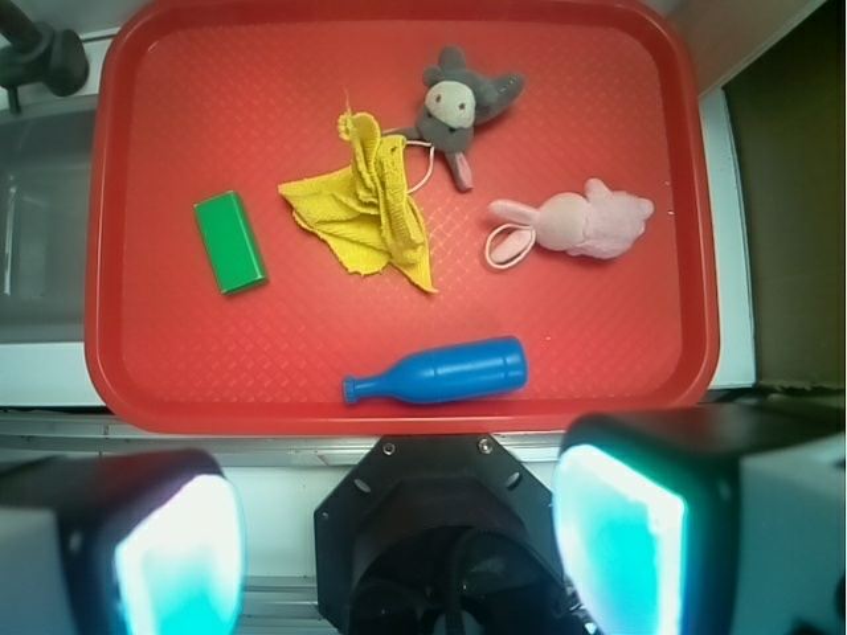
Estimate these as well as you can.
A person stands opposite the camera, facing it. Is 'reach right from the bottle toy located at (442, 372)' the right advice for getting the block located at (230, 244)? yes
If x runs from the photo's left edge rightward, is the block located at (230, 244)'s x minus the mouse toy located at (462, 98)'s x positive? no
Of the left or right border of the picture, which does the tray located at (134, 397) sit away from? right
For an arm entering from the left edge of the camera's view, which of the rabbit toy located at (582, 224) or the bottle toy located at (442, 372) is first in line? the bottle toy
